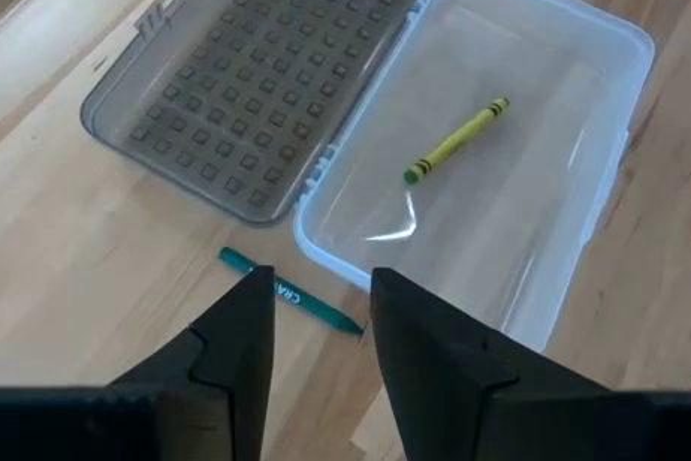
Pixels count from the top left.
- Report the depth value at the single yellow-green crayon at [456, 141]. [inches]
- Looks like 11.3 inches.
- Determine the displacement, expressed in the gripper frame, that brings the fingertips to the small teal crayon at [290, 295]. [inches]
- It needs 0.3 inches left, 3.1 inches down and 5.3 inches forward.
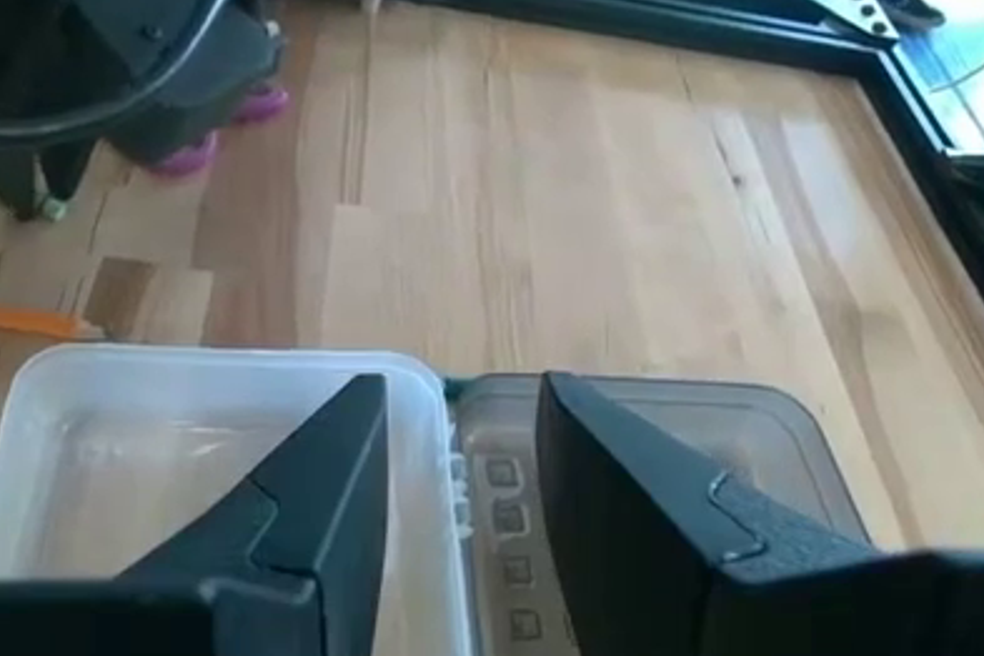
- Report the depth value at the dotted grey lid at [777, 451]. [inches]
- Looks like 11.4 inches.
